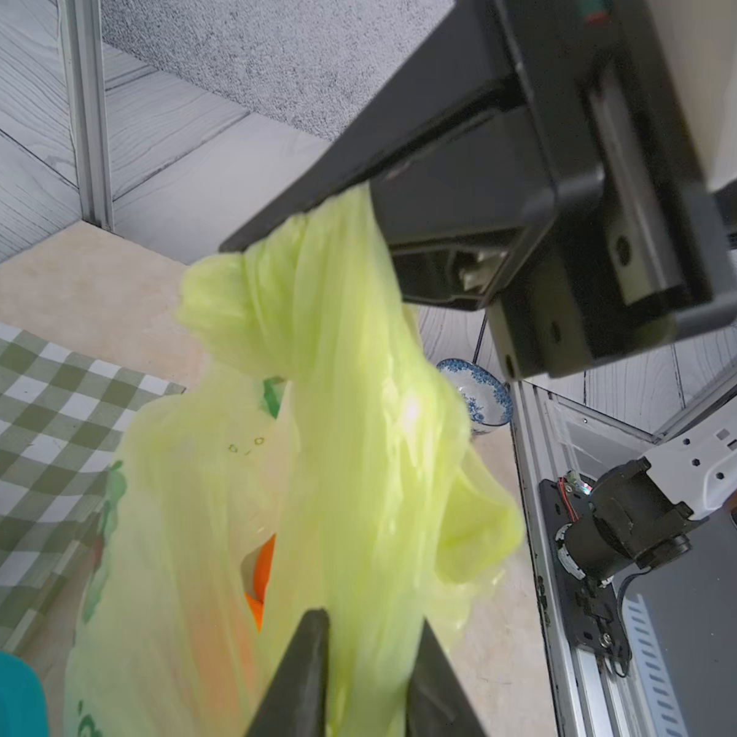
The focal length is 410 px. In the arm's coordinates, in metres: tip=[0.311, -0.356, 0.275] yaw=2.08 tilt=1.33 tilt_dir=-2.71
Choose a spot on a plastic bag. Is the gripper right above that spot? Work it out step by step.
Plastic bag: pixel (401, 484)
Spot straight below the gripper: (352, 624)
Offset right in the picture: about -0.003 m
Offset up in the picture: about 0.010 m
Picture right, in the arm's axes = (cos(yaw), sin(yaw)) = (cos(2.08), sin(2.08)) = (-0.487, 0.873)
Picture up, in the arm's axes = (-sin(yaw), cos(yaw)) = (-0.873, -0.487)
Move = offset right * picture right + offset up * picture up = -0.003 * (-0.487, 0.873) + 0.010 * (-0.873, -0.487) = (-0.007, -0.007) m
Goal = tip + move = (0.311, -0.356) + (-0.007, -0.007) = (0.304, -0.363) m
Distance to move = sqrt((-0.007)^2 + (-0.007)^2) = 0.010 m
Lined up (within 0.02 m)? 0.010 < 0.02, so yes
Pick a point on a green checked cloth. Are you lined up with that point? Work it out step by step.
Green checked cloth: pixel (53, 403)
Spot straight below the gripper: (352, 624)
Offset right in the picture: about -0.213 m
Offset up in the picture: about 0.237 m
Picture right, in the arm's axes = (cos(yaw), sin(yaw)) = (cos(2.08), sin(2.08)) = (-0.487, 0.873)
Picture up, in the arm's axes = (-sin(yaw), cos(yaw)) = (-0.873, -0.487)
Move = offset right * picture right + offset up * picture up = -0.213 * (-0.487, 0.873) + 0.237 * (-0.873, -0.487) = (-0.103, -0.301) m
Goal = tip + move = (0.311, -0.356) + (-0.103, -0.301) = (0.208, -0.657) m
Distance to move = sqrt((-0.103)^2 + (-0.301)^2) = 0.318 m
Lined up (within 0.02 m)? 0.318 >= 0.02, so no
